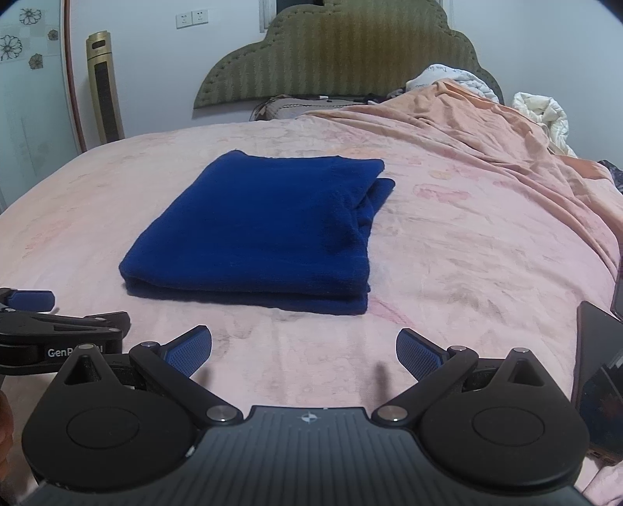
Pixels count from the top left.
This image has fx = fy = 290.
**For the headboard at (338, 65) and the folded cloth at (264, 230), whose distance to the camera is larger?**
headboard

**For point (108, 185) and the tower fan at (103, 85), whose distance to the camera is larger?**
tower fan at (103, 85)

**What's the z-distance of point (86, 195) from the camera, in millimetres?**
402

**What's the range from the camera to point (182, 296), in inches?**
8.6

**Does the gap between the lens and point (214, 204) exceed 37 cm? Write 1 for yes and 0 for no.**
0

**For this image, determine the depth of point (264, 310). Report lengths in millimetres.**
207

